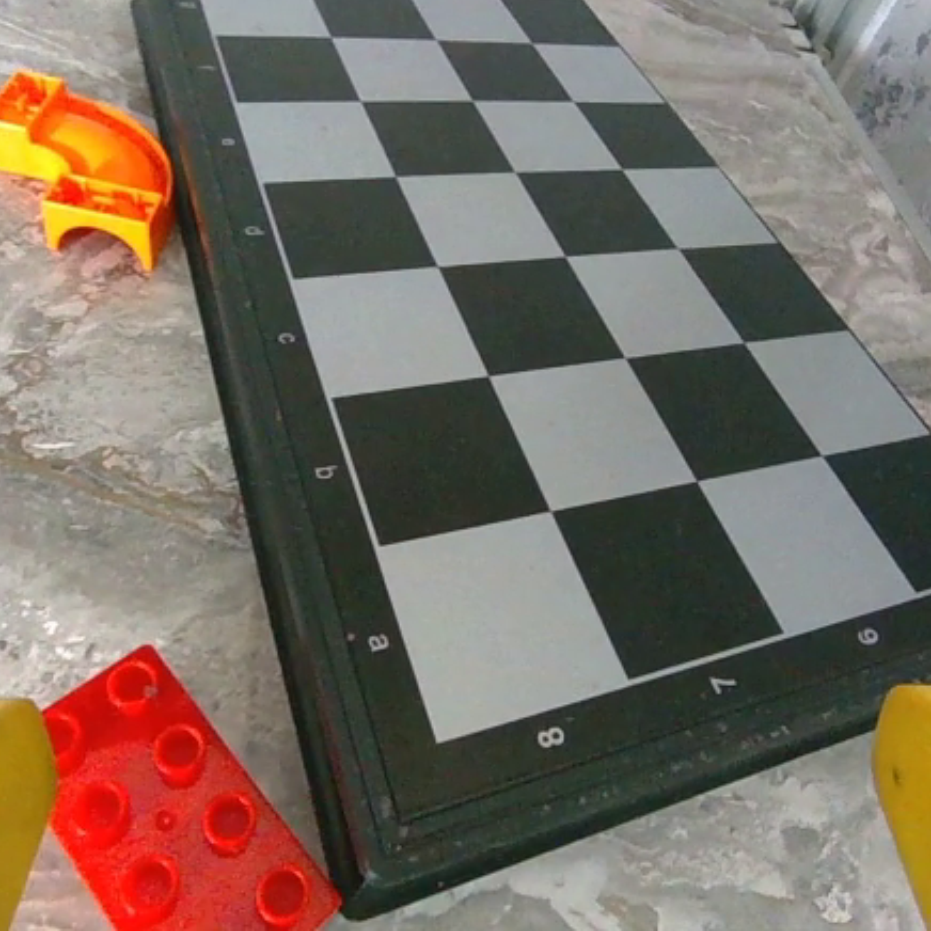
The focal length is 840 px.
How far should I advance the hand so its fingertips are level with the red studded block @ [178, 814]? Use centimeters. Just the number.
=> 3.7
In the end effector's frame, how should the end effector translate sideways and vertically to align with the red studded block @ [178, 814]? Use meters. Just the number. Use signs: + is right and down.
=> -0.052, 0.058
